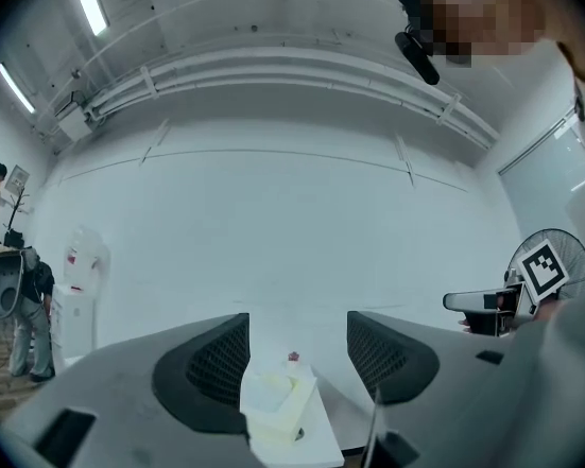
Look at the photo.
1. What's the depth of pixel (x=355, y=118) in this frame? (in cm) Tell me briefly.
The camera is separated from pixel (x=355, y=118) by 146.6 centimetres.
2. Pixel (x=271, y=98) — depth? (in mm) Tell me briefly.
Measured from the camera, pixel (x=271, y=98) is 1493 millimetres away.
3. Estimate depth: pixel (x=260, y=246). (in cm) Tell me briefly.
The depth of pixel (x=260, y=246) is 92.3 centimetres.
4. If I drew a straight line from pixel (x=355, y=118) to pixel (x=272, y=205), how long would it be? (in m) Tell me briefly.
The estimated distance from pixel (x=272, y=205) to pixel (x=355, y=118) is 1.429 metres.
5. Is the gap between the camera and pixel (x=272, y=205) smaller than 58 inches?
Yes
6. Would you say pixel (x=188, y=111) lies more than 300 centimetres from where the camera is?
No
